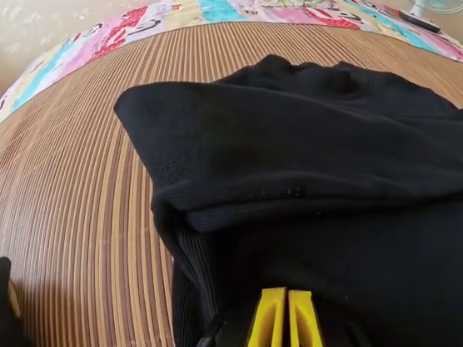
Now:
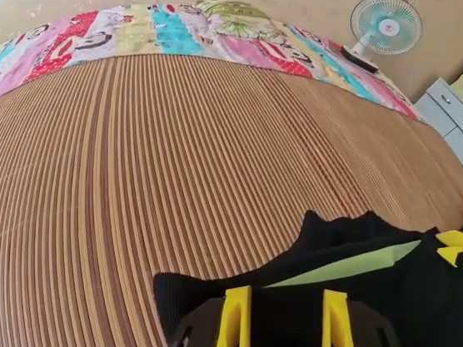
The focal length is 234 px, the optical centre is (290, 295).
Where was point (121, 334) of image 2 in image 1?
[126, 186]
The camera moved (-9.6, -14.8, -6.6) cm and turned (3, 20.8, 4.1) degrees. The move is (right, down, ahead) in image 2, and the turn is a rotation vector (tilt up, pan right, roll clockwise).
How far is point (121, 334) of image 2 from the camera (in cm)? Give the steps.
Match in image 1: (126, 186)
Lens distortion: too large to triangulate
Estimated depth ~ 21.1 cm
